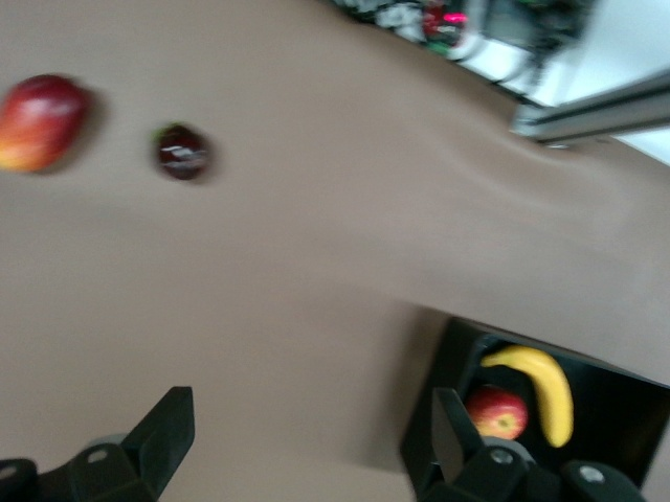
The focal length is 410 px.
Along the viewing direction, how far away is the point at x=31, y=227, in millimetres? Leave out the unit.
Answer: 464
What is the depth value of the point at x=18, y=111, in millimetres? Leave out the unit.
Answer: 397
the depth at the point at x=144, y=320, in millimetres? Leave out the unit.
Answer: 501
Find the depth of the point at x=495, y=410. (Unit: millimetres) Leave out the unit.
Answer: 539
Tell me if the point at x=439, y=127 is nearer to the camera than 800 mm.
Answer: Yes
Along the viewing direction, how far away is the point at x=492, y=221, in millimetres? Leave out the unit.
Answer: 558
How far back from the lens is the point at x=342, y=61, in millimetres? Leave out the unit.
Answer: 494
